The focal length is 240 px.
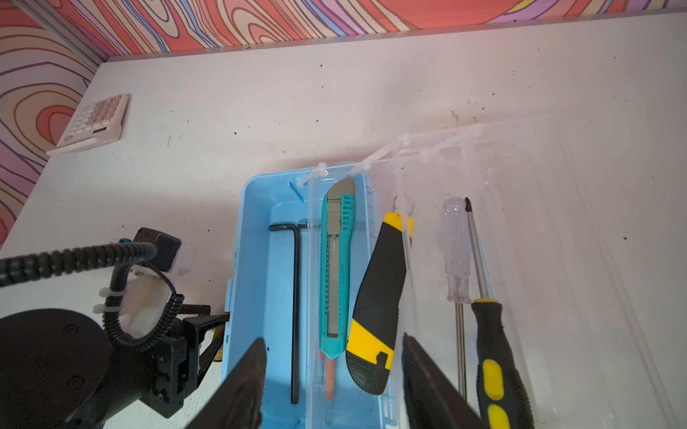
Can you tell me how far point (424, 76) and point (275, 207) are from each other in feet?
1.00

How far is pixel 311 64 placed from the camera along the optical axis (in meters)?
0.44

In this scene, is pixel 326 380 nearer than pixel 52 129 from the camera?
Yes

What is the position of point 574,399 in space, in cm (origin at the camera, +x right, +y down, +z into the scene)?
(23.2, 16.4, 22.7)

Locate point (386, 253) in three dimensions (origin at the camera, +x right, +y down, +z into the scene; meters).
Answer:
(0.052, 0.034, 0.220)

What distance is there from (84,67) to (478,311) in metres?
0.95

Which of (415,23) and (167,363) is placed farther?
(415,23)

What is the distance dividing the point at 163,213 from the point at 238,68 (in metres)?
0.30

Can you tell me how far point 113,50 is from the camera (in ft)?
2.00

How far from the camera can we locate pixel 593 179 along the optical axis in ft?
0.93

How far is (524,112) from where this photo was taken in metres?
0.33

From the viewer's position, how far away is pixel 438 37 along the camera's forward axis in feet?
1.31

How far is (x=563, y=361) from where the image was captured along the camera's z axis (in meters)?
0.24

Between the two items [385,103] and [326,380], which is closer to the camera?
[326,380]

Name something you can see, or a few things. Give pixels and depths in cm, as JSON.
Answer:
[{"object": "yellow-black knife", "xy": [380, 297], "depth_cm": 20.7}, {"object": "calculator", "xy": [93, 122], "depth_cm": 49.4}]

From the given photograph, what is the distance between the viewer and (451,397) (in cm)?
6.3

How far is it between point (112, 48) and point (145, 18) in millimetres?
171

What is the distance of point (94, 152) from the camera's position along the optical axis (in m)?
0.50
